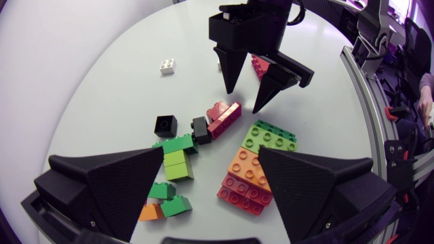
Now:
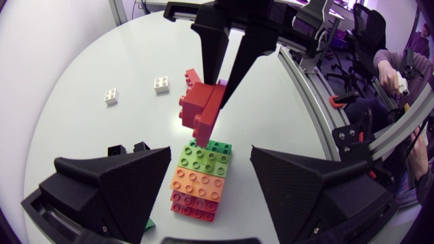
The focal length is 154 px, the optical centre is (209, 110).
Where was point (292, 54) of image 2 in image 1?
[355, 55]
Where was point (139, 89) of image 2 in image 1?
[199, 63]
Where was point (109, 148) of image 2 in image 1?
[159, 117]
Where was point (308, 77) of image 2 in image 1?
[369, 82]
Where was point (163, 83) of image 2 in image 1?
hidden
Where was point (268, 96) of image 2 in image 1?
[331, 93]
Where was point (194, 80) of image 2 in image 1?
[262, 62]
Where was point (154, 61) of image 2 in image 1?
hidden
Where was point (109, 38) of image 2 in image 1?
[166, 13]
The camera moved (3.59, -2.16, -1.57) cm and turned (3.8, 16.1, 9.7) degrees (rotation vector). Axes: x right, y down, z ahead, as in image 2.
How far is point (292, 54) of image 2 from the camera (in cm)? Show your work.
Same point in image 1: (355, 55)
Lens distortion: too large to triangulate
Depth ~ 33.7 cm
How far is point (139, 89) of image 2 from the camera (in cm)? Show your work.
Same point in image 1: (199, 63)
Lens distortion: too large to triangulate
Depth ~ 34.2 cm
